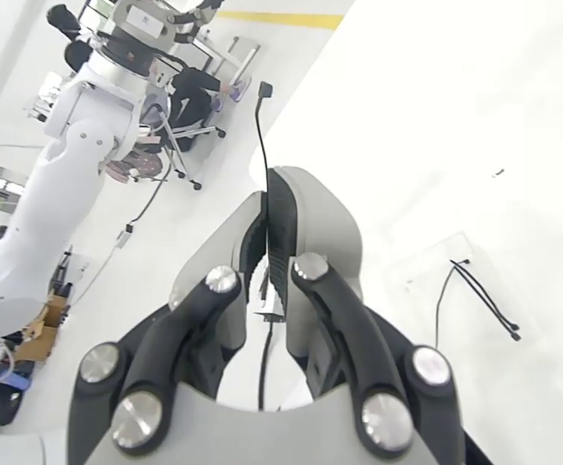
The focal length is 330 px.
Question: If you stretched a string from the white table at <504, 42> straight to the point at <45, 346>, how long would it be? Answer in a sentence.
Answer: The point at <45, 346> lies at a distance from the white table at <504, 42> of about 199.5 inches.

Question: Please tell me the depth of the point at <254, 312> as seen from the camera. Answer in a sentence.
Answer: The camera sees the point at <254, 312> at a depth of 61.3 inches.

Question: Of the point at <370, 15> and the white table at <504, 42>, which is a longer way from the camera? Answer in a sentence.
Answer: Seen from the camera, of the point at <370, 15> and the white table at <504, 42> the further one is the point at <370, 15>.

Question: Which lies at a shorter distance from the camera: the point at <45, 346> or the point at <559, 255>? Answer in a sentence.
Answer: In this photo, of the point at <45, 346> and the point at <559, 255>, the one closer to the camera is the point at <559, 255>.

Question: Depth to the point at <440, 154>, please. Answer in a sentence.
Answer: The distance between the lens and the point at <440, 154> is 15.7 inches.

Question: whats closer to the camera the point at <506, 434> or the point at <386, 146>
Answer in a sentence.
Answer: Of the point at <506, 434> and the point at <386, 146>, the lower depth value goes to the point at <506, 434>.

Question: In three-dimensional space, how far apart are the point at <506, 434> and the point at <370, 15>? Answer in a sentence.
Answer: The point at <506, 434> and the point at <370, 15> sit about 25.3 inches from each other.

